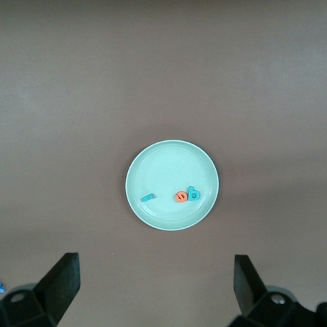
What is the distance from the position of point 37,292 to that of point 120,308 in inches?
23.20

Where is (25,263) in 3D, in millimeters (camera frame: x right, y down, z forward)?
(-310, 225, 601)

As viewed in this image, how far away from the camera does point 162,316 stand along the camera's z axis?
0.64m

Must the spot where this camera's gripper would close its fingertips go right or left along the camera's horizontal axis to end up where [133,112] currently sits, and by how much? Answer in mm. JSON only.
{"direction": "left", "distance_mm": 59}

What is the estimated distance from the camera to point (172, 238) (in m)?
0.60

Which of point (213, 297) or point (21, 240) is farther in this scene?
point (213, 297)

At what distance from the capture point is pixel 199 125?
56.8cm

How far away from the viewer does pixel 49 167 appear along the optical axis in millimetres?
571

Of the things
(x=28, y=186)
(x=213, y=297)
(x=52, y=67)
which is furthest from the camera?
(x=213, y=297)

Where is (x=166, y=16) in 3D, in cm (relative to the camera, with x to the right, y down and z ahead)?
(0.7, -29.8, 53.2)

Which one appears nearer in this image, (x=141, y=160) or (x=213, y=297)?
(x=141, y=160)

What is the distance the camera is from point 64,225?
591 mm

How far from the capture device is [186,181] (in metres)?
0.58

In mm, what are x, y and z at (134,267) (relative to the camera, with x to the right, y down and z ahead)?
(-65, 241, 613)

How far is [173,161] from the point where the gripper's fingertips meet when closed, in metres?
0.42

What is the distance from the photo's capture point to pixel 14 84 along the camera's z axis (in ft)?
1.78

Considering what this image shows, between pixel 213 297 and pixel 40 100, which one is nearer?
pixel 40 100

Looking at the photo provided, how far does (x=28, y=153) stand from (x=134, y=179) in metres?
0.23

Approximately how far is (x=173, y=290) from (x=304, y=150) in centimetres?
44.9

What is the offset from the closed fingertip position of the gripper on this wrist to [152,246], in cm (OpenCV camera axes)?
(-2.1, 13.0, 44.3)

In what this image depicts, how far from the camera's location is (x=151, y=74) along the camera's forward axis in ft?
1.80

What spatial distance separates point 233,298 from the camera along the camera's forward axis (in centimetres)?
63.4

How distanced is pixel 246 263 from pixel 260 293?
0.066ft

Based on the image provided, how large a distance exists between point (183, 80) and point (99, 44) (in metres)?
0.18

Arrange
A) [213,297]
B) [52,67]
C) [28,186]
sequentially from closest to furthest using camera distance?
[52,67] → [28,186] → [213,297]

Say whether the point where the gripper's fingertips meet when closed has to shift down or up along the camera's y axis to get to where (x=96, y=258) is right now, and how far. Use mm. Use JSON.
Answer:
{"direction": "down", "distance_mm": 156}

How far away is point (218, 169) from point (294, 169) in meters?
0.18
